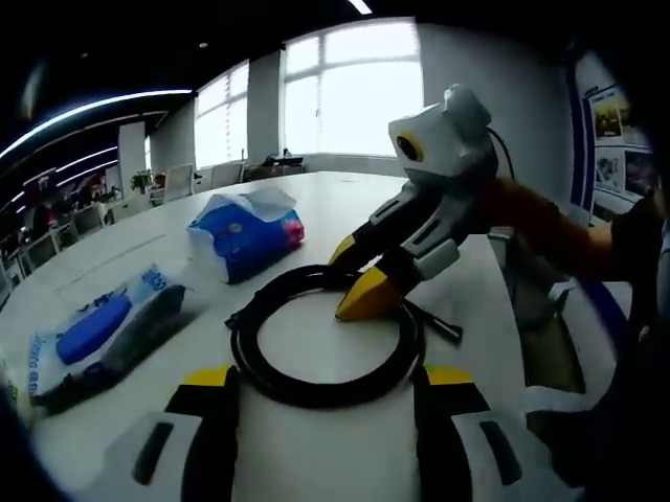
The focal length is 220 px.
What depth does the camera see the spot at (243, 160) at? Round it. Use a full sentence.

The spot at (243, 160) lies at roughly 106 in from the camera.

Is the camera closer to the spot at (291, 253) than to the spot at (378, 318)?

No.

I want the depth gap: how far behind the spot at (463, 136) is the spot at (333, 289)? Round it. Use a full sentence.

The distance from the camera to the spot at (333, 289) exceeds that to the spot at (463, 136) by 4 in.

